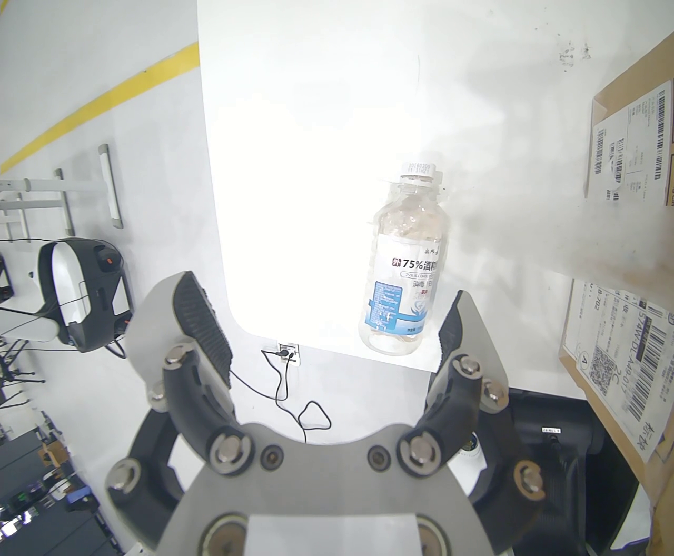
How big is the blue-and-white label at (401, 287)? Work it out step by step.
Actual size ≈ 8.7 cm
Opposite edges: (394, 334), (409, 240)
Size in the image = √((409 - 394)² + (334 - 240)²) = 95 px
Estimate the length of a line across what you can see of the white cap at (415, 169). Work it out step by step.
Actual size ≈ 2.8 cm
Opposite edges: (401, 169), (435, 171)
Size in the image = √((435 - 401)² + (171 - 169)²) = 34 px
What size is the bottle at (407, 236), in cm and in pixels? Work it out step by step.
Actual size ≈ 17.8 cm
Opposite edges: (386, 354), (421, 162)
Size in the image = √((421 - 386)² + (354 - 162)²) = 195 px
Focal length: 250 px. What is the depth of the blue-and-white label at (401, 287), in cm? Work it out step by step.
Depth = focal length · actual size / size in the image = 250 · 8.7 / 95 = 22.9 cm
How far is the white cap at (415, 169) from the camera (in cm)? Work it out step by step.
Depth = focal length · actual size / size in the image = 250 · 2.8 / 34 = 20.6 cm
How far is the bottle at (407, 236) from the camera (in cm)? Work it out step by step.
Depth = focal length · actual size / size in the image = 250 · 17.8 / 195 = 22.8 cm
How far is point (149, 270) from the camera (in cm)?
145.4
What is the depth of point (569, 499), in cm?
52.6
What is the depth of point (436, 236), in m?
0.22
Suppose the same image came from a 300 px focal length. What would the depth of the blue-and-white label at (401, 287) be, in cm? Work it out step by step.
Depth = focal length · actual size / size in the image = 300 · 8.7 / 95 = 27.5 cm
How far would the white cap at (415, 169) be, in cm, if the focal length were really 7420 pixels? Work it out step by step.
Depth = focal length · actual size / size in the image = 7420 · 2.8 / 34 = 611.1 cm
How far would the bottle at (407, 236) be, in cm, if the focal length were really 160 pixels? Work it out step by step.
Depth = focal length · actual size / size in the image = 160 · 17.8 / 195 = 14.6 cm
